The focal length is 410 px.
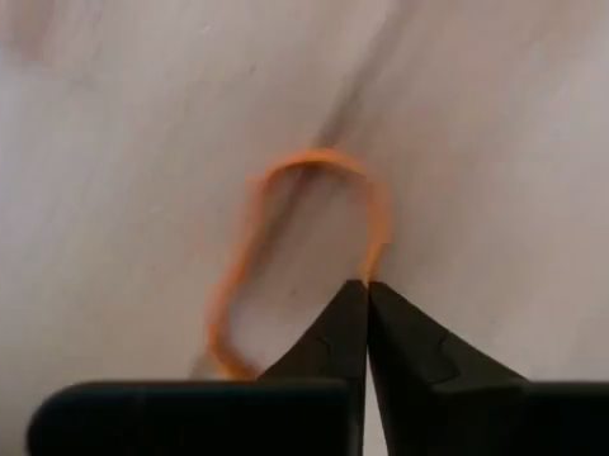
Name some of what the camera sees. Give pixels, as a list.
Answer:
- orange rubber band (300, 241)

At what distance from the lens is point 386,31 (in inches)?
3.65

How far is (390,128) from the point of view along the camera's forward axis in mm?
98

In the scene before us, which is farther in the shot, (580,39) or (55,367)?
(55,367)

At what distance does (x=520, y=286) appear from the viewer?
0.11 meters

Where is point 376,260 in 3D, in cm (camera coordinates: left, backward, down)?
(-1.9, -10.5, 0.8)

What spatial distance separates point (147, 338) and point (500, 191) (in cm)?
10.0

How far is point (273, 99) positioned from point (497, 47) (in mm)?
54

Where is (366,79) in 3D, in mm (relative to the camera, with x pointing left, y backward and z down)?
(-14, -95, -35)

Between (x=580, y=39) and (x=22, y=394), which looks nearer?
(x=580, y=39)

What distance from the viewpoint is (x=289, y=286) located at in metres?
0.11

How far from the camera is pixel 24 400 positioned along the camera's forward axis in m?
0.12

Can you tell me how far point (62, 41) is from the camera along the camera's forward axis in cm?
9.4

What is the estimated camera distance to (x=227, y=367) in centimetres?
11.3

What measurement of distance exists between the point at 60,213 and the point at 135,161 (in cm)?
2.3

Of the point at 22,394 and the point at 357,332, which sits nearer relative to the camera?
the point at 357,332

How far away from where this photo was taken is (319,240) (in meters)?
0.10
